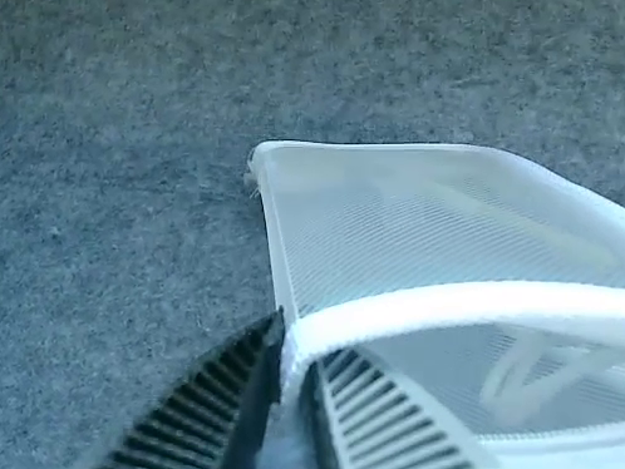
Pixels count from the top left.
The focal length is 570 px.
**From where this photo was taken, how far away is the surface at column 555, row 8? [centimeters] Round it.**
32 centimeters

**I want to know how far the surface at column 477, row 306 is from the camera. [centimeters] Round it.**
11 centimeters

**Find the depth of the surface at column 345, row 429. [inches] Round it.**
4 inches

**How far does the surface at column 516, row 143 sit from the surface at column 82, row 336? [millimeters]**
253 millimeters

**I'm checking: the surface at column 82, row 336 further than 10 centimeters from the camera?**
yes

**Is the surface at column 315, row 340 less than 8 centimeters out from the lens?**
no

